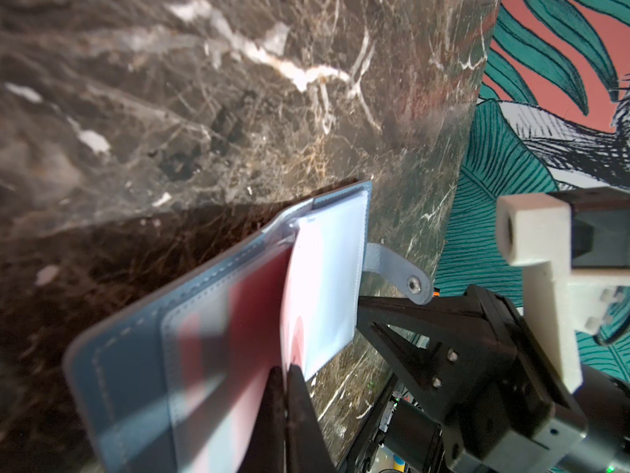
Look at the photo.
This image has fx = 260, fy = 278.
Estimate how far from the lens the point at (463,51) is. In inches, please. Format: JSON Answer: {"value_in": 11.8}
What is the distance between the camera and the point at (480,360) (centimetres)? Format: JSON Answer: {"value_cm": 16.1}
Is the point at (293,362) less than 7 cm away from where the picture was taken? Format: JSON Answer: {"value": false}
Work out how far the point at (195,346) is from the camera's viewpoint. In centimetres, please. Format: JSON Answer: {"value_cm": 7.5}
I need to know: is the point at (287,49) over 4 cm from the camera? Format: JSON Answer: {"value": true}
